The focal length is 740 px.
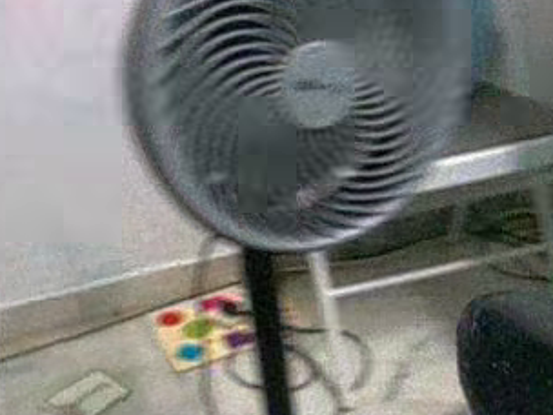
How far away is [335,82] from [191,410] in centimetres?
77.4

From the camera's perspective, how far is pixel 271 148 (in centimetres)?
55.7

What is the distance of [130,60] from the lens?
529 mm

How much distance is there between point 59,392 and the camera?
4.015 feet

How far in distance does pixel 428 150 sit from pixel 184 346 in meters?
0.819

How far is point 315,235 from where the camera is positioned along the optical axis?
1.901ft

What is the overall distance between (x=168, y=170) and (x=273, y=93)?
3.69 inches

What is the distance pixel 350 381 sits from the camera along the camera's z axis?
121.0 cm

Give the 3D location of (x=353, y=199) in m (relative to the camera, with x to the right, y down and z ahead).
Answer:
(0.058, -0.005, 0.588)

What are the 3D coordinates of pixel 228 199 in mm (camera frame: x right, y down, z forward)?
(-37, -5, 550)

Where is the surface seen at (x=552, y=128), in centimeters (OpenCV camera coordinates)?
(38.5, -10.9, 111.0)

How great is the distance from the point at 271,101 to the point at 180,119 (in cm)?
6.9

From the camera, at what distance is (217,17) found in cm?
51.2

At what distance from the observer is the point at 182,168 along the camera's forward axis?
0.524 metres

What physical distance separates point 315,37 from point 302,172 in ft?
0.322

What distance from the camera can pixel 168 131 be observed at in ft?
1.684

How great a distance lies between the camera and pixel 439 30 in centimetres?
59.5
